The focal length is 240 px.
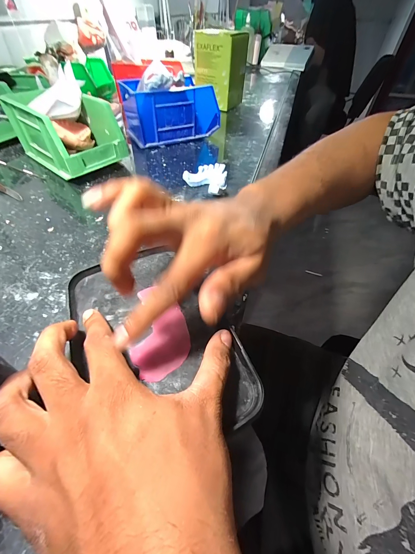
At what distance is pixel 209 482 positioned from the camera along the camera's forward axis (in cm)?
10.8

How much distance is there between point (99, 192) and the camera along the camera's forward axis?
0.168 m

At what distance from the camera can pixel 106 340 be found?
162 mm

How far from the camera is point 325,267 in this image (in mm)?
1379

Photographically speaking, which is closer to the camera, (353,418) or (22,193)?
(353,418)

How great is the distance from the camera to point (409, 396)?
8.63 inches

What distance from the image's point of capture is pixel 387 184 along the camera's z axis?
10.83 inches

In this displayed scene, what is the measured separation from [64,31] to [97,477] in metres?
1.082

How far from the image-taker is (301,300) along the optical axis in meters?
1.198

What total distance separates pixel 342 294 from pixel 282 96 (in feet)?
3.049

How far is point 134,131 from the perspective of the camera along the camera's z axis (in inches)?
20.38

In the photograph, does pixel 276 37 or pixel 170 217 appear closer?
pixel 170 217

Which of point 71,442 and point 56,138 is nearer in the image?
point 71,442

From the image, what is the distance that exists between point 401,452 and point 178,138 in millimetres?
550

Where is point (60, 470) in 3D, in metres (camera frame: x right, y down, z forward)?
(-0.069, 0.091, 0.114)

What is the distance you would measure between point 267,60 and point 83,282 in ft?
4.676

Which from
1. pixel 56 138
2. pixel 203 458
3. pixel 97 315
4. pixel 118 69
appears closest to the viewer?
pixel 203 458

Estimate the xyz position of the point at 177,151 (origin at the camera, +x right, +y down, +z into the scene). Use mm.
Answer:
(-57, -240, 462)

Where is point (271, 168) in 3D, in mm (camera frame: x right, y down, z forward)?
(114, -191, 428)

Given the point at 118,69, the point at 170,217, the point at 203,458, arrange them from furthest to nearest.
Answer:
the point at 118,69, the point at 170,217, the point at 203,458

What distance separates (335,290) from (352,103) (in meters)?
1.337

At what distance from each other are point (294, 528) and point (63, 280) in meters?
0.393

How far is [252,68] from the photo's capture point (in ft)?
3.676
